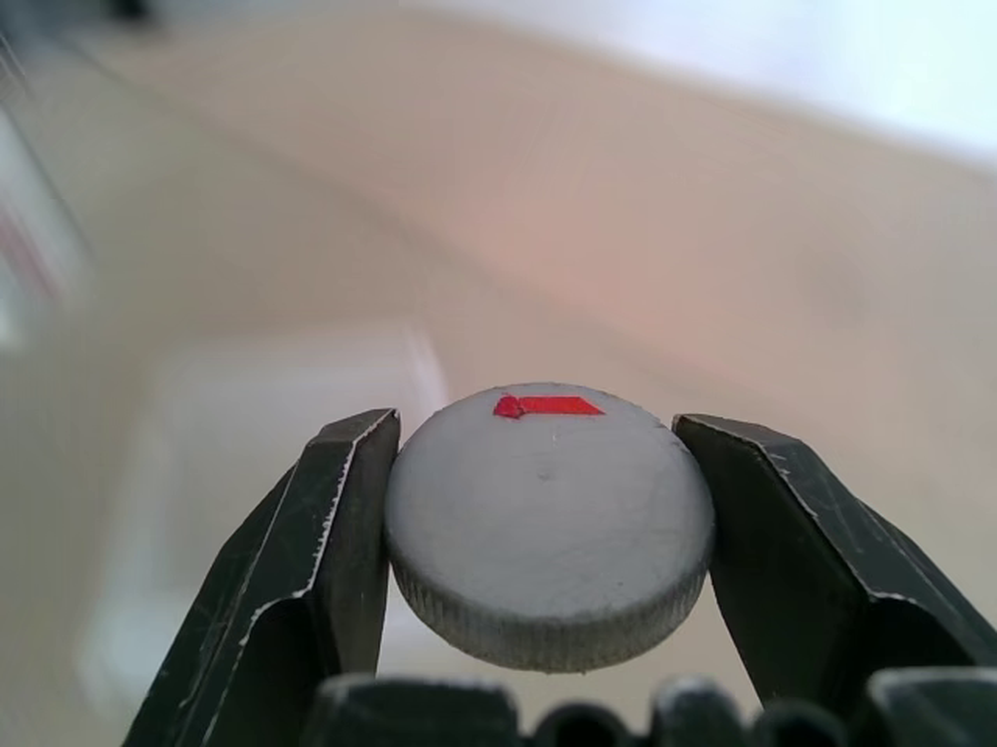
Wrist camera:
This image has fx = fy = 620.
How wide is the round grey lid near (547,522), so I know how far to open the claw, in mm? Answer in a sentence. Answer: From the image, the width of the round grey lid near (547,522) is estimated at 44 millimetres.
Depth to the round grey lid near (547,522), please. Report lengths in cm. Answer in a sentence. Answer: The z-distance from the camera to the round grey lid near (547,522) is 8.1 centimetres.
